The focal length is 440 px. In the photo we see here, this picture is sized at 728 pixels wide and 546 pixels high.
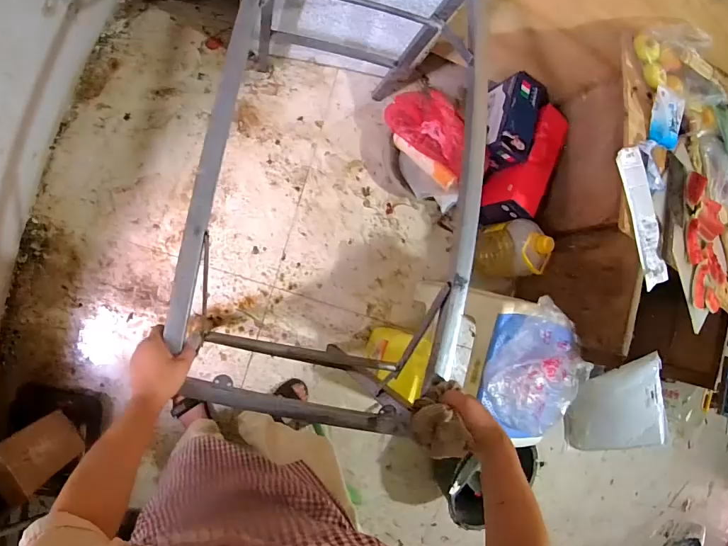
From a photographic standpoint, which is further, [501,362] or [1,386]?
[1,386]

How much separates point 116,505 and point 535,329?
2.865ft

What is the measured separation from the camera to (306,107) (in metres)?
1.263

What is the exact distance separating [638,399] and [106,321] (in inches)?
70.62

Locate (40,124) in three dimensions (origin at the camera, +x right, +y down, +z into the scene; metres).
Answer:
(-0.898, -0.454, 0.942)

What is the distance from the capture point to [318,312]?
1.275 metres

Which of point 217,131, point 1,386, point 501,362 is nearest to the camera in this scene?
point 217,131

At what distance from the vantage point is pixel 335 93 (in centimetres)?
132.5

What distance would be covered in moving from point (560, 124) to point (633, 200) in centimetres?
56.3

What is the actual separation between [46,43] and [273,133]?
2.379 ft

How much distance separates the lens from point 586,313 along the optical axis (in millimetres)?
1107

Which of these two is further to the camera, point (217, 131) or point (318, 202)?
point (318, 202)

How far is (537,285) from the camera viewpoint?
128.7cm

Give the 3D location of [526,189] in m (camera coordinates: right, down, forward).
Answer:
(0.486, -0.238, 1.194)

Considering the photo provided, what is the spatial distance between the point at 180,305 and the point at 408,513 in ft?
4.150

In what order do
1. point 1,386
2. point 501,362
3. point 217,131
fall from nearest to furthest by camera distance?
point 217,131
point 501,362
point 1,386

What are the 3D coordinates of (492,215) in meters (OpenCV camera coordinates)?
(0.408, -0.177, 1.311)

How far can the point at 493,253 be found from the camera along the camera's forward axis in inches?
59.82

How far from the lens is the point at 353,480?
128.5cm

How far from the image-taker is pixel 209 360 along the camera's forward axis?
120.0cm

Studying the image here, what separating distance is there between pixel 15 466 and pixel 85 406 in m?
0.340

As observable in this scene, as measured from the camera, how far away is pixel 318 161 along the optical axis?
1282mm
